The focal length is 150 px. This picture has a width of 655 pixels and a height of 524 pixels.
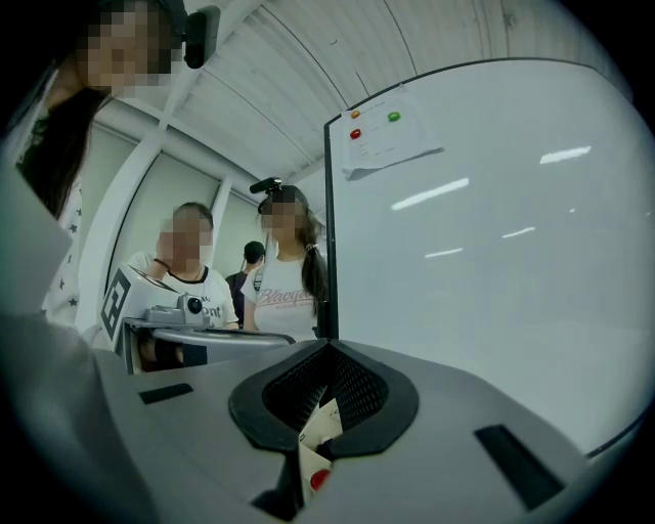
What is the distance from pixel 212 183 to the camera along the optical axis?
131.6cm

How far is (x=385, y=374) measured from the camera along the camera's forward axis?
6.2 cm

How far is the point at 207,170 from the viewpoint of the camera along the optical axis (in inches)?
48.56

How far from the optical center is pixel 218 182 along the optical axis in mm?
1362

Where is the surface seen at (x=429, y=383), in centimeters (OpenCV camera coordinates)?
(4.4, 5.4, 5.0)

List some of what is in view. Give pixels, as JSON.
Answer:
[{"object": "marker", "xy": [317, 479]}, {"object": "large whiteboard", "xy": [492, 256]}, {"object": "paper sheet", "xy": [394, 142]}]

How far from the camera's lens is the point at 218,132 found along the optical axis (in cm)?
107.1

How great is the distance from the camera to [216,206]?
3.986ft

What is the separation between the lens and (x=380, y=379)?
60mm

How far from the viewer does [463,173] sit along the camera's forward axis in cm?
15.6
